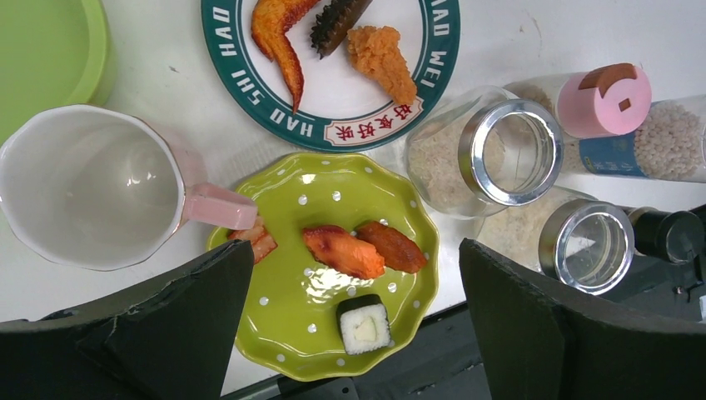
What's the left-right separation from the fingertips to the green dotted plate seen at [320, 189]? 3.1 centimetres to the left
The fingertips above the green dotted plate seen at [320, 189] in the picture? no
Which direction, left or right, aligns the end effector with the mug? left
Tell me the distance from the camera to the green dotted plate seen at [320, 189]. 30.3 centimetres
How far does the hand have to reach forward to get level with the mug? 8.8 centimetres
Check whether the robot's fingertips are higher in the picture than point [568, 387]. yes
